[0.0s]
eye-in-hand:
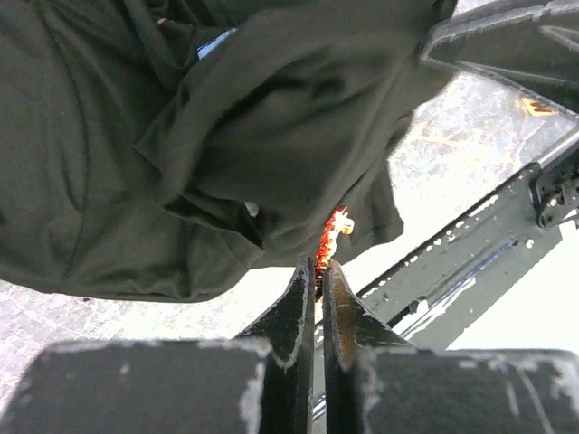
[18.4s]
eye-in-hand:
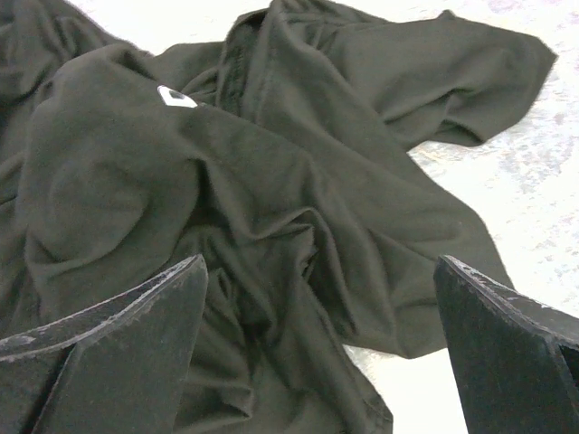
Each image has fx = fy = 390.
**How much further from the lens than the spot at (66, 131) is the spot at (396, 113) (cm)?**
8.7 cm

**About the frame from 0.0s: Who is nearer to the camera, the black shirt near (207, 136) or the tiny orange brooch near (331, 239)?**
the tiny orange brooch

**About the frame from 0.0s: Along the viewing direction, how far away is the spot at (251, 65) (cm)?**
15.7 cm

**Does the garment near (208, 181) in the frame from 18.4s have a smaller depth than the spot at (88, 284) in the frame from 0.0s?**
yes

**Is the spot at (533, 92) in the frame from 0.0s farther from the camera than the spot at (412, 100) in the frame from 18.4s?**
no

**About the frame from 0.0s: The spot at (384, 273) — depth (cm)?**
35.5 cm

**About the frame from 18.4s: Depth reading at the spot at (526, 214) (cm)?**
27.1 cm

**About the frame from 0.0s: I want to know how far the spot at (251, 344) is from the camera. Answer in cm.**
3.4 cm

